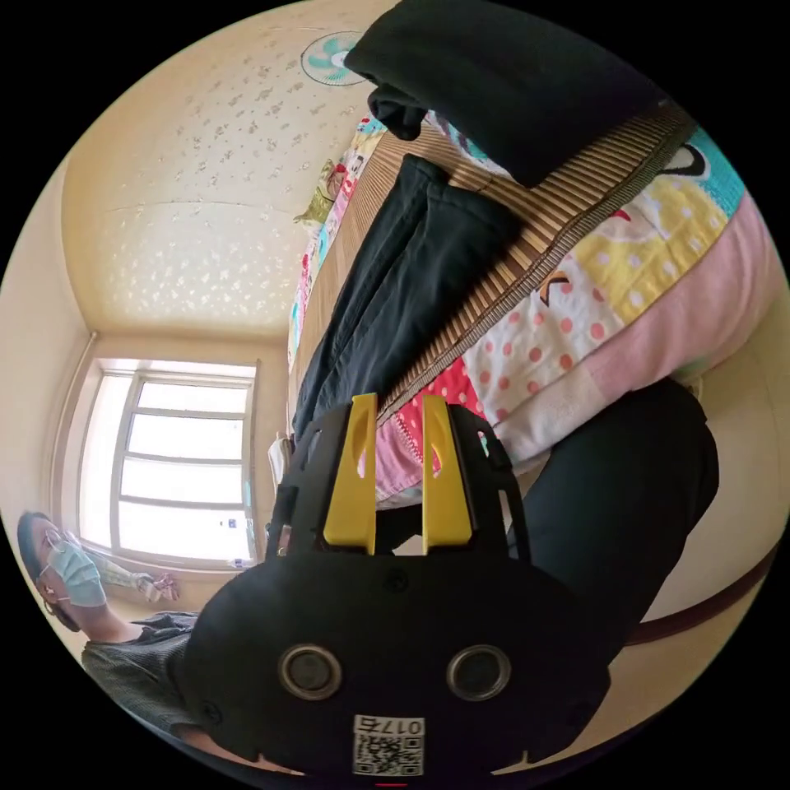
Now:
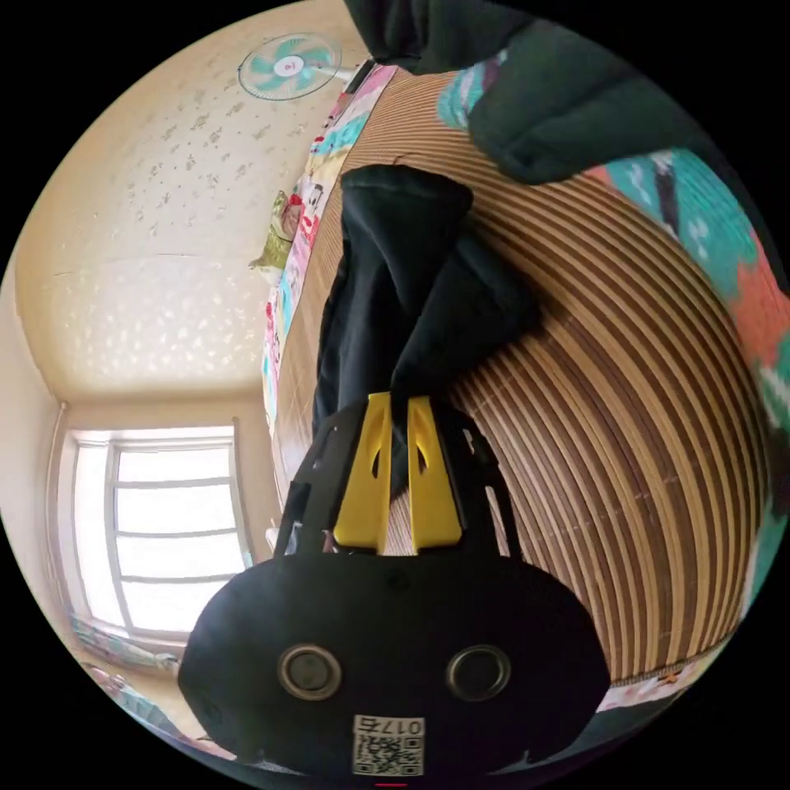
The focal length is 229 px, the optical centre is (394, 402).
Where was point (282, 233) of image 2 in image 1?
[326, 193]
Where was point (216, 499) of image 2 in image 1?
[228, 433]
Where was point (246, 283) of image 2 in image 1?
[288, 236]
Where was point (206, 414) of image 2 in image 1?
[233, 353]
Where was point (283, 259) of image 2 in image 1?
[324, 215]
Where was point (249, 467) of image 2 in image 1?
[265, 404]
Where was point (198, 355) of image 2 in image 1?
[235, 297]
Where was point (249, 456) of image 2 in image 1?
[266, 394]
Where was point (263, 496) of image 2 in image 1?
[273, 432]
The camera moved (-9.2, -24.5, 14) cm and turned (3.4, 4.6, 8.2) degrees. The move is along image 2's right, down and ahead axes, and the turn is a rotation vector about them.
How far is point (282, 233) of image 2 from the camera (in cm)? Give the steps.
Same point in image 1: (326, 193)
Lens distortion: too large to triangulate
Depth by eye ≈ 83.6 cm
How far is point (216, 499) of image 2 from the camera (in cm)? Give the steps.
Same point in image 1: (228, 433)
Lens distortion: too large to triangulate
Depth by eye ≈ 157.4 cm
